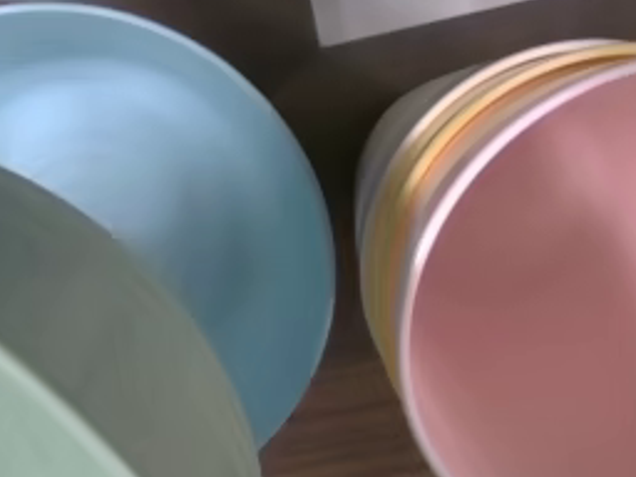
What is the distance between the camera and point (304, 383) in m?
Around 0.226 m.
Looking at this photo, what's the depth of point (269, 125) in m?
Around 0.215 m.
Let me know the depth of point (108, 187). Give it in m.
Estimated at 0.226 m.
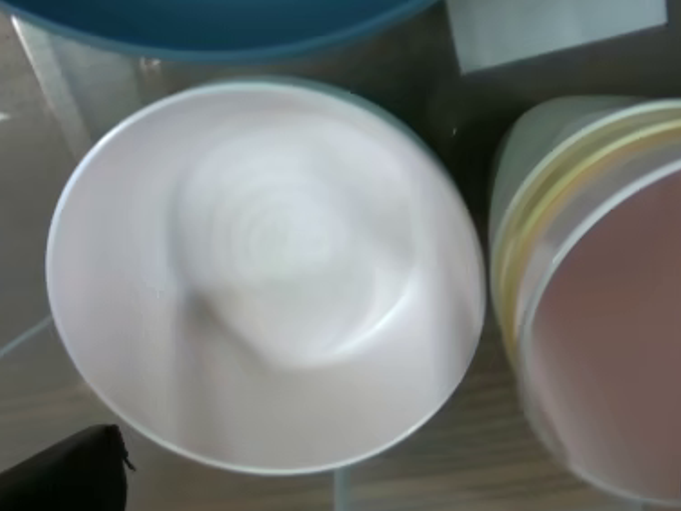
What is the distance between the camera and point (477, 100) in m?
Around 0.207 m.
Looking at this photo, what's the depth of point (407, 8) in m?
Around 0.131 m.
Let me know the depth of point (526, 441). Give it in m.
Estimated at 0.265 m.
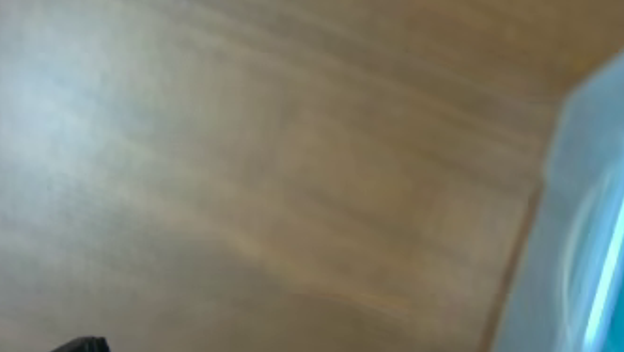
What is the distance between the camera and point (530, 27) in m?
Around 0.381 m.
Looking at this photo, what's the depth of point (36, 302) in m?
Around 0.343 m.
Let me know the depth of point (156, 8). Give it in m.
Estimated at 0.364 m.
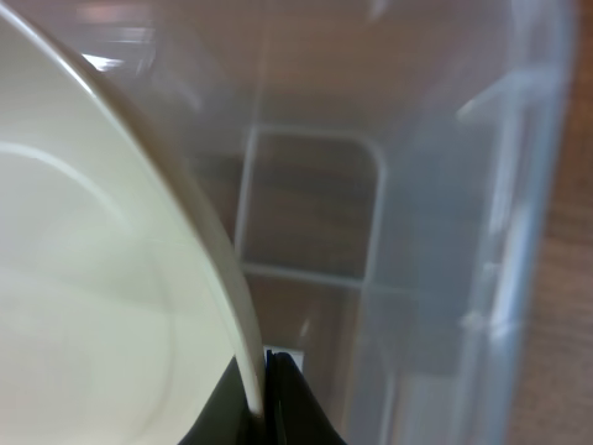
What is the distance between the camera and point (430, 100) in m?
Around 0.205 m.
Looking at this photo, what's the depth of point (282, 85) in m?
Around 0.212 m.
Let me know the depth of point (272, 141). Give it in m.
Estimated at 0.213 m.
